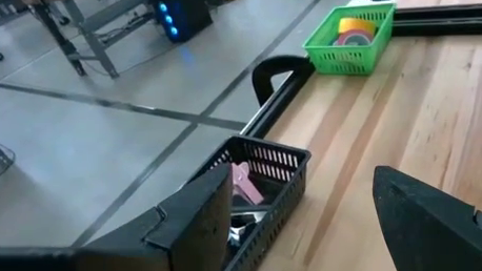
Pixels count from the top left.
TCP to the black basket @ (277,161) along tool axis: 0.246 m
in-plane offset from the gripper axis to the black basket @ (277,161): left: 0.007 m; down: 0.108 m
